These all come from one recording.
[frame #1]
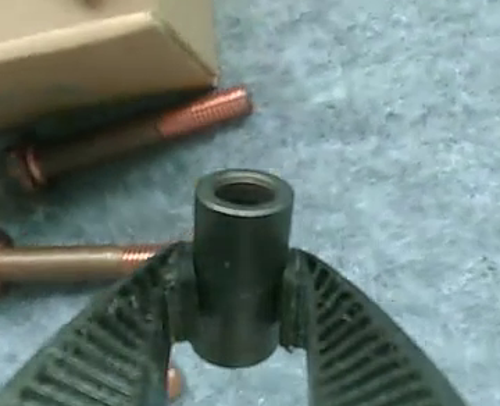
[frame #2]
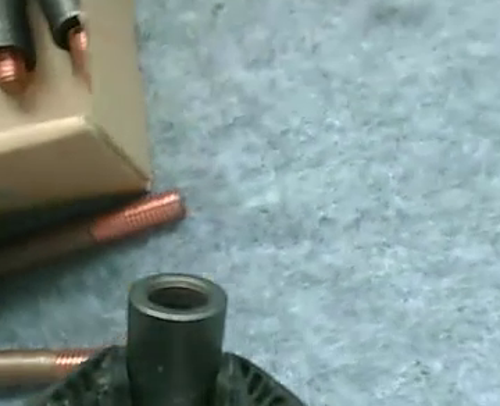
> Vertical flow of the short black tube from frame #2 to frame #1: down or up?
Up.
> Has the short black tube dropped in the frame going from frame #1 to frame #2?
Yes.
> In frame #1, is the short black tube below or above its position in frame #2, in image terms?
Above.
